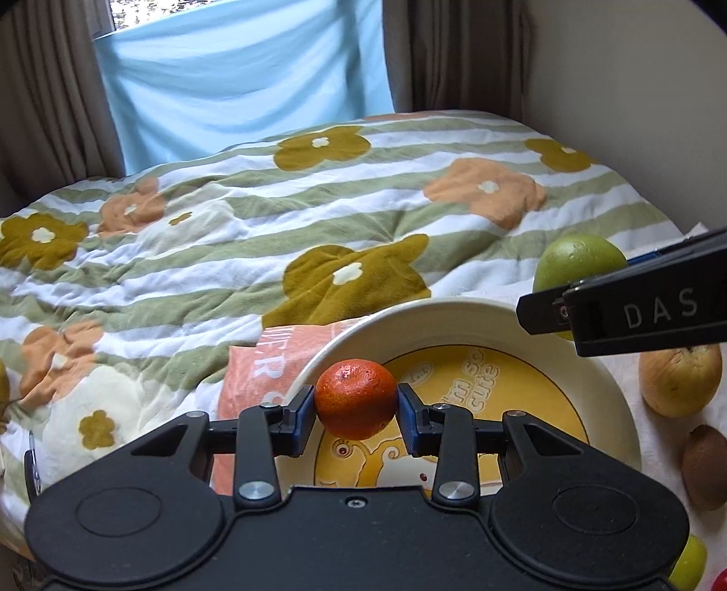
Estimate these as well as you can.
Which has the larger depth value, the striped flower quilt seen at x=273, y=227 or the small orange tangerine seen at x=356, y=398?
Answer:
the striped flower quilt
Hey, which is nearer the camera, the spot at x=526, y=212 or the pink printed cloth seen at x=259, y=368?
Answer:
the pink printed cloth seen at x=259, y=368
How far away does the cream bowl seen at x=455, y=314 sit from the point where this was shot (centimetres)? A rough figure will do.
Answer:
21 centimetres
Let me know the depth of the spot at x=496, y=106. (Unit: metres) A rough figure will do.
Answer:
1.17 metres
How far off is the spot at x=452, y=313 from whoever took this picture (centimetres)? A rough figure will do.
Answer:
21 centimetres
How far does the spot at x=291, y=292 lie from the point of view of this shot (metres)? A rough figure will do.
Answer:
0.56 metres
